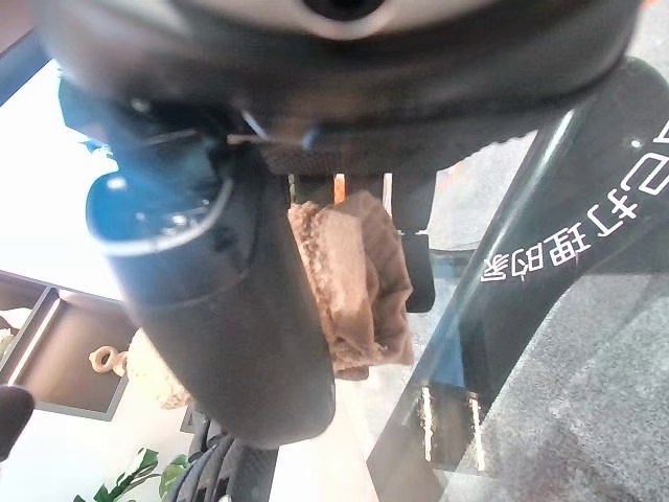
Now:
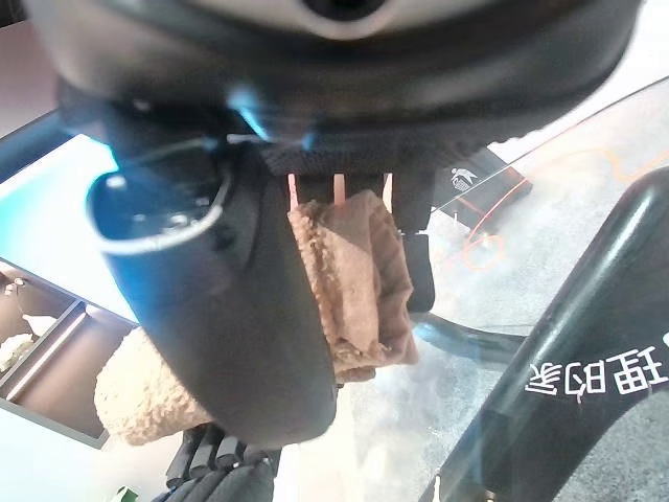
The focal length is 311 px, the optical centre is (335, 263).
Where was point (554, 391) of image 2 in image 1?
[504, 276]
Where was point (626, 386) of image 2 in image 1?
[559, 258]
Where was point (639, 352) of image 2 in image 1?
[568, 230]
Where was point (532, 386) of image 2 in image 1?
[486, 276]
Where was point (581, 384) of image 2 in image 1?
[524, 265]
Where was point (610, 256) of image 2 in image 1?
[548, 153]
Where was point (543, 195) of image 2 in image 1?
hidden
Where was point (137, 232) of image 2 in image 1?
moved
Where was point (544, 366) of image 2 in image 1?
[495, 258]
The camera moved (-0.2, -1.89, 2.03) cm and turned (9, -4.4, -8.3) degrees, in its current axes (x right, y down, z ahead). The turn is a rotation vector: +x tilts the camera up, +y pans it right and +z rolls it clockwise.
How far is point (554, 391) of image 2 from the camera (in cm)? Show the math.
In image 1: (504, 276)
Lens distortion: small
With the camera's turn undone = (504, 276) rotated by (-9, 4.4, 8.3) degrees = (534, 356)
Shift in y = 356 - 391 = -35 px
Pixels from centre = 356 - 263 = 93 px
Depth = (focal length × move down - pixels from centre × move ahead) / shift = (311 × (-1.89) - 93 × 2.03) / (-35) = (-587.79 - 188.79) / (-35) = -776.58 / (-35) = 22.2 cm
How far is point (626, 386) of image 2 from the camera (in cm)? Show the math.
In image 1: (559, 258)
Lens distortion: small
With the camera's turn undone = (559, 258) rotated by (-9, 4.4, 8.3) degrees = (597, 345)
Shift in y = 345 - 386 = -41 px
Pixels from centre = 345 - 263 = 82 px
Depth = (focal length × move down - pixels from centre × move ahead) / shift = (311 × (-1.89) - 82 × 2.03) / (-41) = (-587.79 - 166.46) / (-41) = -754.25 / (-41) = 18.4 cm
